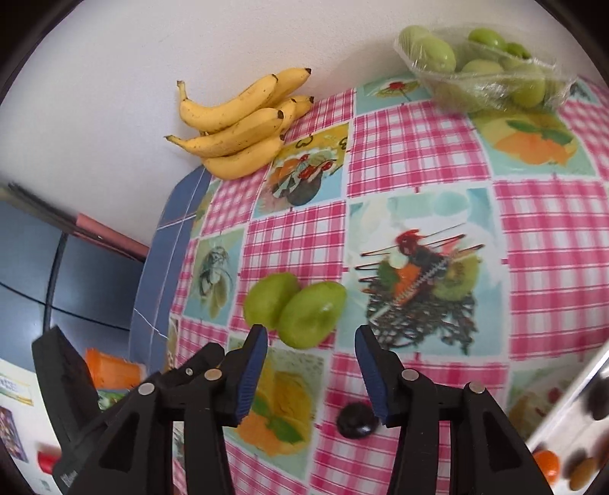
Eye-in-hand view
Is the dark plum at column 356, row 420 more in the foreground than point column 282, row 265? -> Yes.
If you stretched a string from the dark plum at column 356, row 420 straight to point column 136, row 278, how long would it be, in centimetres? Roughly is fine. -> 145 centimetres.
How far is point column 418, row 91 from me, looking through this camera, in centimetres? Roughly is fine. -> 19 centimetres.
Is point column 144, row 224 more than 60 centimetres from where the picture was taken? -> Yes.
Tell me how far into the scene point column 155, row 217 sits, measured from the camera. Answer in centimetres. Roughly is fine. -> 80 centimetres.
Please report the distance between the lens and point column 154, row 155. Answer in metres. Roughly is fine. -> 0.45 metres.
